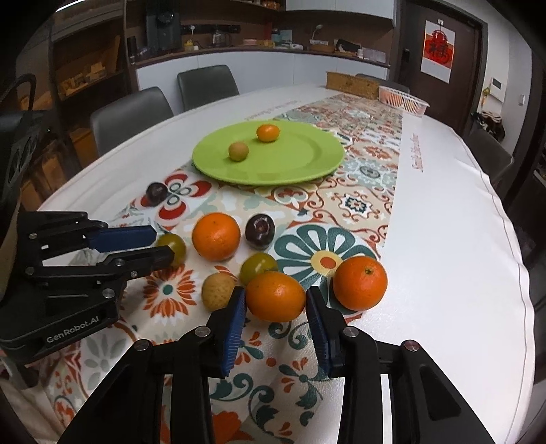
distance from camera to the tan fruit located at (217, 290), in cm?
About 13.1 centimetres from the camera.
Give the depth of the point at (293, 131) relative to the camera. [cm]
Depth: 33.8 centimetres.
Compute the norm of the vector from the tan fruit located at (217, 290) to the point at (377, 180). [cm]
About 25.1 centimetres, straight-line.
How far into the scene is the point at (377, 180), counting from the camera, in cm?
Roughly 26.5 centimetres from the viewpoint.
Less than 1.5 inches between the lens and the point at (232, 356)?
No
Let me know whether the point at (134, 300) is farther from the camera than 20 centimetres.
No
